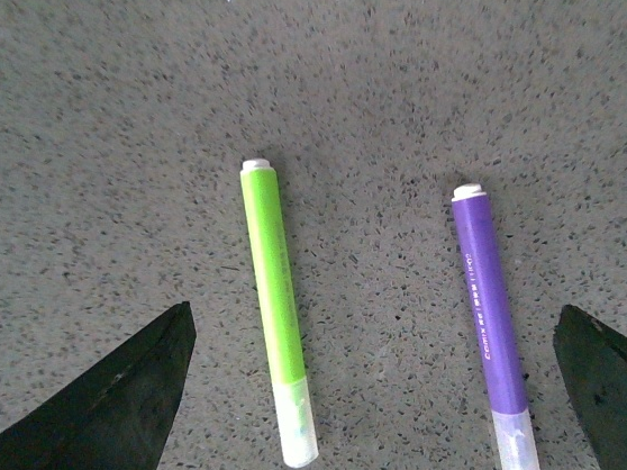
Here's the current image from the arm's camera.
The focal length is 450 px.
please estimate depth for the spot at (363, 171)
Around 20.0 cm.
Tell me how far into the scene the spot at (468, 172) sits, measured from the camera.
I'd estimate 19.5 cm.
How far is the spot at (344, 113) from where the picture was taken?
Around 20.2 cm.
